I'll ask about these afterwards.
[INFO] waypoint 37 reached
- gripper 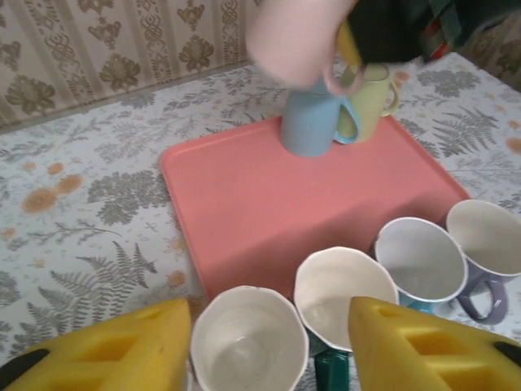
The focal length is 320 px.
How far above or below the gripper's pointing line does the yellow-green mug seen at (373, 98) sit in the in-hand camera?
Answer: Up 0.2 cm
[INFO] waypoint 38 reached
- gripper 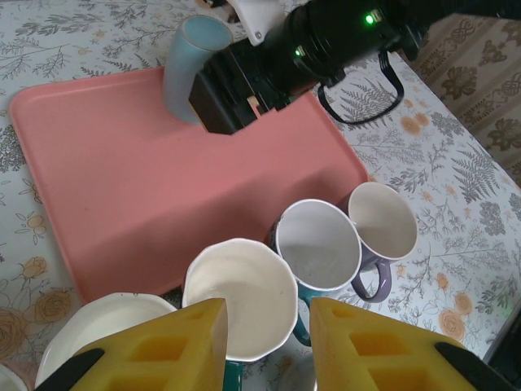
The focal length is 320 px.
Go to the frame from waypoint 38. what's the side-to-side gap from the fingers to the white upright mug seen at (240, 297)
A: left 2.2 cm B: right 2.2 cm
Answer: A
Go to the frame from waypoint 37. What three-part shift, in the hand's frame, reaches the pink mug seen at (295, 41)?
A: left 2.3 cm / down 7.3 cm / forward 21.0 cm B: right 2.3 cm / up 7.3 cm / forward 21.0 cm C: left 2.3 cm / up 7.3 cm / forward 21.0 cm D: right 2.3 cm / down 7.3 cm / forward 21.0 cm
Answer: B
